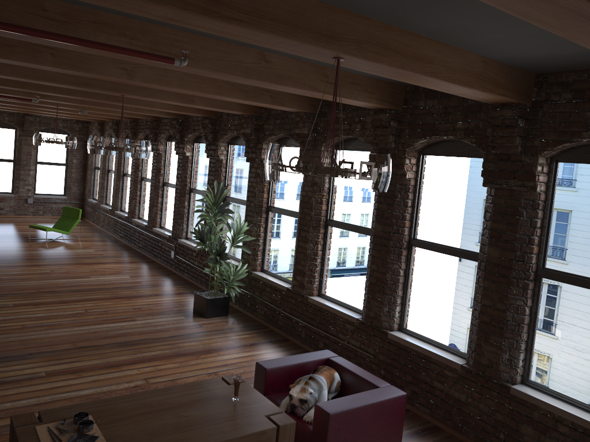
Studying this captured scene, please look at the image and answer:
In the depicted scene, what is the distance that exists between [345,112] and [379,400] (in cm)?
346

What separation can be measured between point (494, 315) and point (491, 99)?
1.92 meters

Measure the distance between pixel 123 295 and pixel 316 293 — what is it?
3508mm

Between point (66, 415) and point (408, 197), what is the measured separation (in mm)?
3797

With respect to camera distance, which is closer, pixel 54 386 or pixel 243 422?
pixel 243 422

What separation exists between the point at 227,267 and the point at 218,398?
12.2 feet

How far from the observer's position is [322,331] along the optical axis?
651 cm

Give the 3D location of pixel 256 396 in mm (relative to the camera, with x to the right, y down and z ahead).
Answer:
(-311, 1597, 4083)

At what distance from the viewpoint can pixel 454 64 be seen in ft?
12.2

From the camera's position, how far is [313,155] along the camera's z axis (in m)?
2.89

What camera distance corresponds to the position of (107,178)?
15.1 meters

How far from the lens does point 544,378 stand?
4382mm

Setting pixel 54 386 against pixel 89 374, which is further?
pixel 89 374

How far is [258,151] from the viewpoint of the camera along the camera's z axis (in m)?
7.91

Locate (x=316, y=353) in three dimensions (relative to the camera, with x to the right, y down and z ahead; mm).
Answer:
(213, 1538, 5039)

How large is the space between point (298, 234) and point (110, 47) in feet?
14.3

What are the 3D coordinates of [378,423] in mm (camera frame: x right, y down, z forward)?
(677, 1843, 4149)

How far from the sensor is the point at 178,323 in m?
7.33

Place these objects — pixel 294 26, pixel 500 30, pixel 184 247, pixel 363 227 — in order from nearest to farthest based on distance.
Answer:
pixel 294 26 → pixel 500 30 → pixel 363 227 → pixel 184 247

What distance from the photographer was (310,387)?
4276 millimetres

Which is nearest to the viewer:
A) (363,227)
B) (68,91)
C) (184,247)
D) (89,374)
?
(89,374)

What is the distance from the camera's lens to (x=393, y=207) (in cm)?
565

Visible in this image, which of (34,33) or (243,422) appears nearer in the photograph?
(34,33)
